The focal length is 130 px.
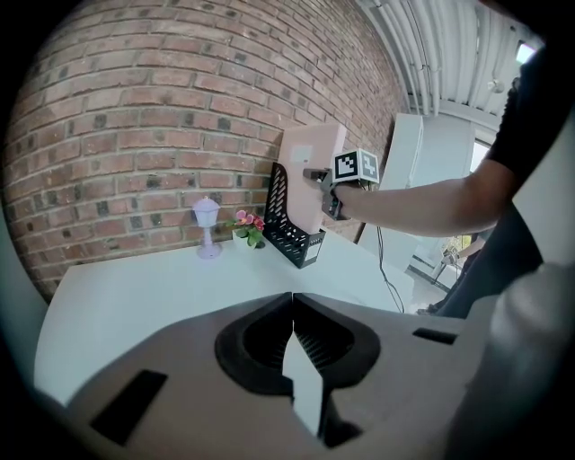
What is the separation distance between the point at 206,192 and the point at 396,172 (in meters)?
1.527

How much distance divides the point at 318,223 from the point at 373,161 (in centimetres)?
21.9

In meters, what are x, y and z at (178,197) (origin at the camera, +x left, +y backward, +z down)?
(0.332, -0.335, -0.095)

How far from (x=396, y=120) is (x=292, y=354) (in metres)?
1.839

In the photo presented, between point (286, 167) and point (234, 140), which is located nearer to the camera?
point (234, 140)

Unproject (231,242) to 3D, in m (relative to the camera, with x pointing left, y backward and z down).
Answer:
(0.222, -0.496, 0.051)

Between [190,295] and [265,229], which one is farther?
[265,229]

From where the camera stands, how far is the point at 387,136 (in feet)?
3.416

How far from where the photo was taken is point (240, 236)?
15.59 inches

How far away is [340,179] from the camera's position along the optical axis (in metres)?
0.266

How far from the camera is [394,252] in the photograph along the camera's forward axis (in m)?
1.179

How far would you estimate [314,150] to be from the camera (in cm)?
35.8

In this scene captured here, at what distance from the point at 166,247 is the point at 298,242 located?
17.52 inches

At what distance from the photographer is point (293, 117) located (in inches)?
17.42

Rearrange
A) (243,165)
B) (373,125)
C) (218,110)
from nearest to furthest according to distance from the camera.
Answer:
(218,110) → (243,165) → (373,125)

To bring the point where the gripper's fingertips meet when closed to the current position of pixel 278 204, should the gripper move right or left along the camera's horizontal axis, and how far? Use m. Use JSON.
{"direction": "left", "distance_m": 0.046}

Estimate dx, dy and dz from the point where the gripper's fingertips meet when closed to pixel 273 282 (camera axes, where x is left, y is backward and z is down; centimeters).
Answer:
(5.2, -26.0, 10.0)

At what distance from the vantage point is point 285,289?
0.355 metres

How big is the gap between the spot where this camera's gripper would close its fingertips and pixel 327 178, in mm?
260

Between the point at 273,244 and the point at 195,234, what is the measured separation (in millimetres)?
292

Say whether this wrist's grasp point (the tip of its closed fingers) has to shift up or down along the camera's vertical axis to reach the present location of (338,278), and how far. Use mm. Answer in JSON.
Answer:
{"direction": "down", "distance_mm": 116}

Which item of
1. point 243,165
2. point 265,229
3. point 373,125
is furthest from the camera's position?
point 373,125

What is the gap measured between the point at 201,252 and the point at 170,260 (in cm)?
10.5

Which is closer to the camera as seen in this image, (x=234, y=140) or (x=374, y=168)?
(x=374, y=168)

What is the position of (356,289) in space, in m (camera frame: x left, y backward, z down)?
(-0.220, -0.398, 0.201)

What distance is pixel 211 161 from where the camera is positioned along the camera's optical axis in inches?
13.93

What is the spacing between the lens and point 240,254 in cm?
44.4
